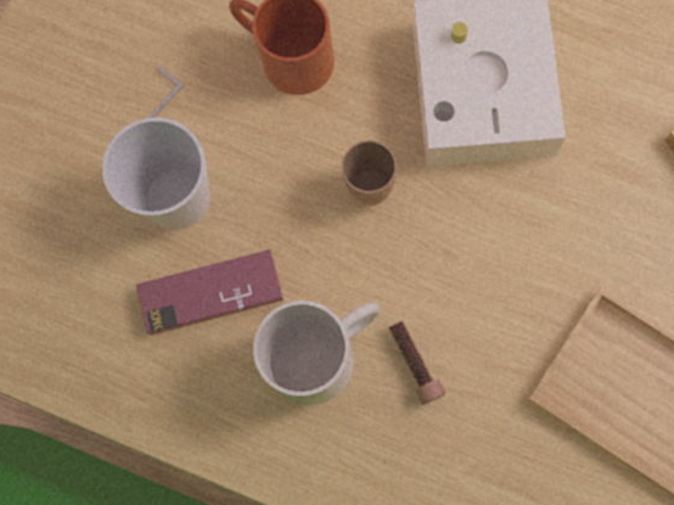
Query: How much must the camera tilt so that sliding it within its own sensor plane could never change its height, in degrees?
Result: 14 deg
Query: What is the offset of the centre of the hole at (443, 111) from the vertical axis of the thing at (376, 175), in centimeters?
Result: 8.9 centimetres
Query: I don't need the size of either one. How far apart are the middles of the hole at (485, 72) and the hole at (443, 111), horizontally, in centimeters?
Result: 5.4 centimetres
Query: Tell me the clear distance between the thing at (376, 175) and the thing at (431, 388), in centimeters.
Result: 11.1 centimetres
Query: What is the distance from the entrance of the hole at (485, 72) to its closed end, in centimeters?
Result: 1.0 centimetres
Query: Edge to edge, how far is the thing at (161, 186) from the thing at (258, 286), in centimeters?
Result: 4.2 centimetres
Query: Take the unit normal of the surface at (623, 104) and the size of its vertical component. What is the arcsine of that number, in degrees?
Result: 90 deg
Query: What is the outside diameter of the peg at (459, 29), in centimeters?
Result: 1.5 centimetres
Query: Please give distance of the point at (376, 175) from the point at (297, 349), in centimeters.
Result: 18.1 centimetres
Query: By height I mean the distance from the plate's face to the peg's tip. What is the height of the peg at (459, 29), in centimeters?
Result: 1.6 centimetres
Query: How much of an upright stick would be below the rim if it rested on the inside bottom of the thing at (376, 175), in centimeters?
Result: 6.2 centimetres
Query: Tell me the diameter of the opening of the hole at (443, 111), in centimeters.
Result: 2.0 centimetres
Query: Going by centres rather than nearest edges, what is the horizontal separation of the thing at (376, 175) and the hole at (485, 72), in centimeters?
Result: 14.3 centimetres
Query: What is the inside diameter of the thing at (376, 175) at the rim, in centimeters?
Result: 4.6 centimetres
